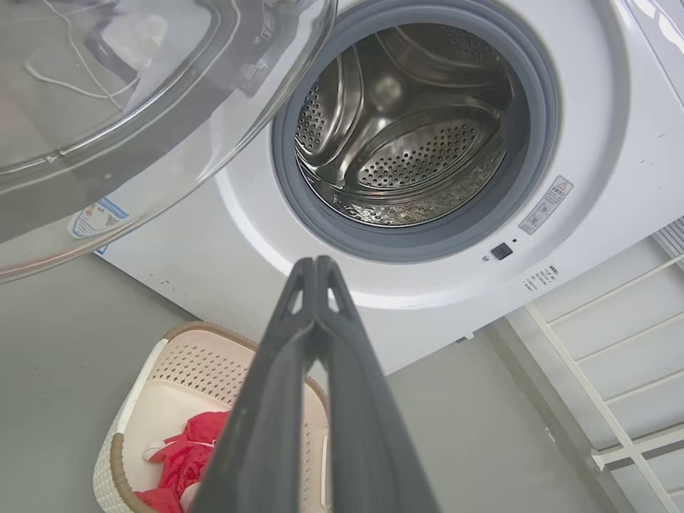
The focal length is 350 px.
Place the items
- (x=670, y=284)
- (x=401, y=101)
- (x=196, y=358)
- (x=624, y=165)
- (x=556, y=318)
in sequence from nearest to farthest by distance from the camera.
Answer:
(x=624, y=165) < (x=196, y=358) < (x=401, y=101) < (x=670, y=284) < (x=556, y=318)

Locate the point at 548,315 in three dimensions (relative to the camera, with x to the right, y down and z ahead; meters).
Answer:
(1.037, 0.294, 1.809)

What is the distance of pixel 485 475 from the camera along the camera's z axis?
1.046 metres

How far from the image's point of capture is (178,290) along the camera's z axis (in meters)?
0.583

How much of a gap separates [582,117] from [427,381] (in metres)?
0.904

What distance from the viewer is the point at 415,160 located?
0.804 m

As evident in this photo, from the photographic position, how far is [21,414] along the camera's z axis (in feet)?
1.314

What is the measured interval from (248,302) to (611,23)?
1.902ft

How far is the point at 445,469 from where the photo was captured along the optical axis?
3.056ft

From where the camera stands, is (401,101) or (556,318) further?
(556,318)

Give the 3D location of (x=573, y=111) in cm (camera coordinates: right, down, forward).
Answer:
(26.2, -16.4, 39.8)

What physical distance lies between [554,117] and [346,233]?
0.292 m

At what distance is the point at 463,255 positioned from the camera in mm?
529

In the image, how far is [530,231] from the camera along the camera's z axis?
1.628 feet

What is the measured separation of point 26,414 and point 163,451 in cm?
17.2

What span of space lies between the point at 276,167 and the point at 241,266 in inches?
6.68

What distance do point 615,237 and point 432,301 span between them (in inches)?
10.08

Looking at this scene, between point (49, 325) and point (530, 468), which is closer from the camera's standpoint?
point (49, 325)

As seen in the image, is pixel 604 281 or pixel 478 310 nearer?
pixel 478 310

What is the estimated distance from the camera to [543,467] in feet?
4.344

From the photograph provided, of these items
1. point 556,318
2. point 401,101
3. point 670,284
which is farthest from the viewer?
point 556,318

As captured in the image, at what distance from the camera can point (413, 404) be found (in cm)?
99.9

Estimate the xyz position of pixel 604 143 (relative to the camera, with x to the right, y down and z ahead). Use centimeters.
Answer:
(30.8, -13.3, 41.4)
